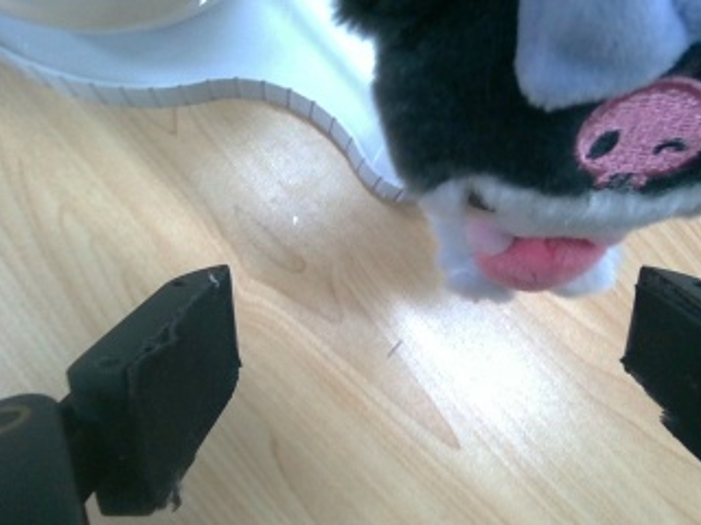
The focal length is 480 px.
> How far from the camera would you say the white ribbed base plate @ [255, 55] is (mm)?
190
